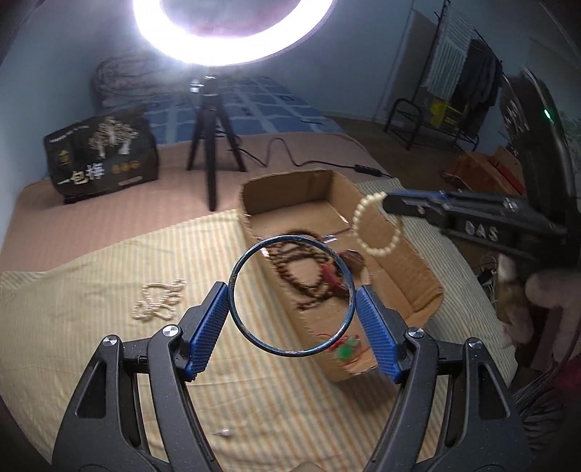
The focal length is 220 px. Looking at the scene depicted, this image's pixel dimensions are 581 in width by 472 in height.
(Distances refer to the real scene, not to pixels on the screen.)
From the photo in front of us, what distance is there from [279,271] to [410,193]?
0.567 feet

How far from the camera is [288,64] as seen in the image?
1279 mm

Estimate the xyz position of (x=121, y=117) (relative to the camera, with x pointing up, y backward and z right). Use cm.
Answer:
(18.0, -25.1, -27.5)

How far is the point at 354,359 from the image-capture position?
206mm

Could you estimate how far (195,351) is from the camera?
0.066 metres

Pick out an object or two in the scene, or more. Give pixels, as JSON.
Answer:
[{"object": "brown bead strands", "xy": [301, 268]}, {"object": "cardboard box", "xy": [395, 254]}]

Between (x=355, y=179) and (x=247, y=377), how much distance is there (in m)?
0.421

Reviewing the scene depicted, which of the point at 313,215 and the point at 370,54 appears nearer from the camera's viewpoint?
the point at 313,215

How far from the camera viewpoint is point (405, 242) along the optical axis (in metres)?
0.269

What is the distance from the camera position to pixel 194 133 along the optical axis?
1.078 ft

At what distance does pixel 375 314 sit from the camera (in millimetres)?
87

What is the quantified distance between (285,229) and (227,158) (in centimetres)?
22.3

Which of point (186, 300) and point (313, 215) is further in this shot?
point (313, 215)

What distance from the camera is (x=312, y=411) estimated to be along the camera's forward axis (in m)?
0.169

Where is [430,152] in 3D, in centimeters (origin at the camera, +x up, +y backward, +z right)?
(73.1, -174.1, 133.2)

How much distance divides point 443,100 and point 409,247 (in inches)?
81.90

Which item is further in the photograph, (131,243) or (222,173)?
(222,173)

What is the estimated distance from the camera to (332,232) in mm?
332
